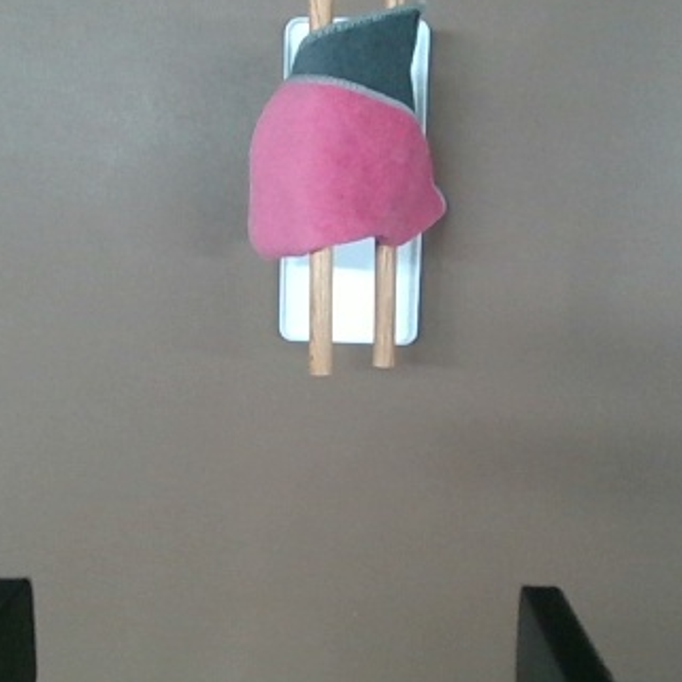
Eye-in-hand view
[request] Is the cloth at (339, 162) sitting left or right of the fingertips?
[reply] Right
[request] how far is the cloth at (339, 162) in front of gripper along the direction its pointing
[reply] 0.336 m
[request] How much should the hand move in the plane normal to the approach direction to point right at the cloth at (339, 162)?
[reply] Right 0.015 m / up 0.127 m
